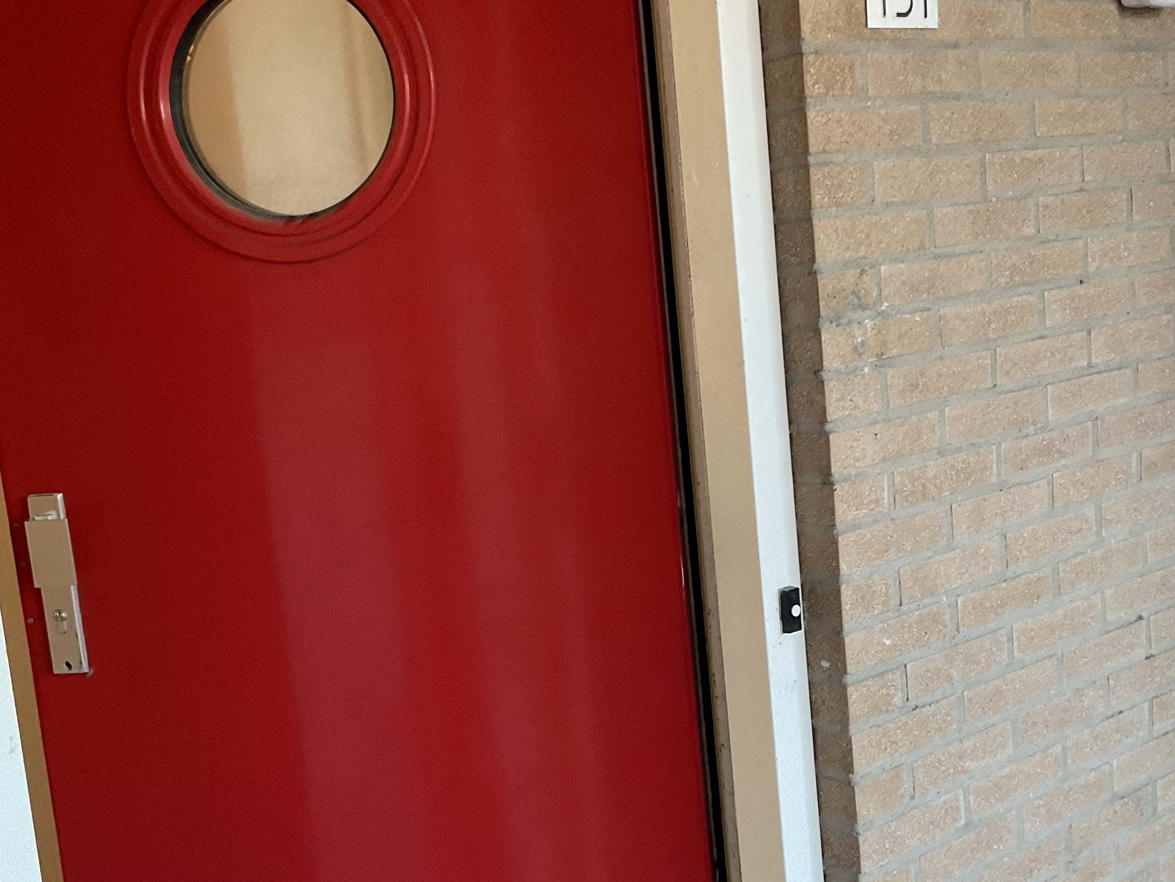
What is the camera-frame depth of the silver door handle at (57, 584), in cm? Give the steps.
Edges: (42, 494), (69, 674)
True size across the line of sight ≈ 24.2 cm
Size in the image = sqrt((69 - 42)^2 + (674 - 494)^2) = 182 px
Focal length ≈ 1630 px
Distance = focal length * true size / size in the image = 1630 * 24.2 / 182 = 216.7 cm
